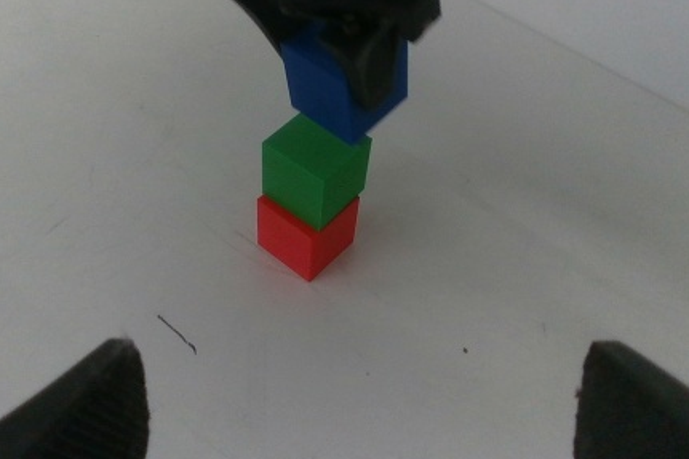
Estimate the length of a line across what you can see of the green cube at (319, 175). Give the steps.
Actual size ~ 7.0 cm
Endpoints: (262, 156), (362, 190)
Apparent size = sqrt((362 - 262)**2 + (190 - 156)**2) = 106 px
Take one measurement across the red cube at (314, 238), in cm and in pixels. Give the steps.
Actual size ~ 6.6 cm
Endpoints: (258, 237), (352, 240)
Apparent size = sqrt((352 - 258)**2 + (240 - 237)**2) = 94 px
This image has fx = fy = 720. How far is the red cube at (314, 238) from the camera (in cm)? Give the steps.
Depth = focal length * actual size / apparent size = 720 * 6.6 / 94 = 50.6 cm
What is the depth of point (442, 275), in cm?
51.0
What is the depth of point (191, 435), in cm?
42.1
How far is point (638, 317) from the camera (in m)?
0.500
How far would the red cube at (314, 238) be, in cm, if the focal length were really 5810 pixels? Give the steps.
Depth = focal length * actual size / apparent size = 5810 * 6.6 / 94 = 407.9 cm
